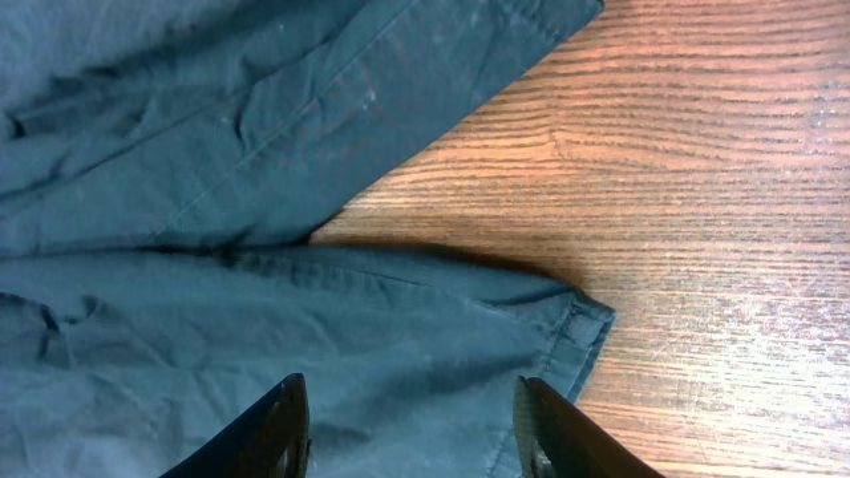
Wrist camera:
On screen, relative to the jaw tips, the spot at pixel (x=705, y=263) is higher.
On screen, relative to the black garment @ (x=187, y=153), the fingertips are lower.
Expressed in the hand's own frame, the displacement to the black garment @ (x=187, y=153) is 9.0cm to the left, 3.2cm up and 9.1cm forward.
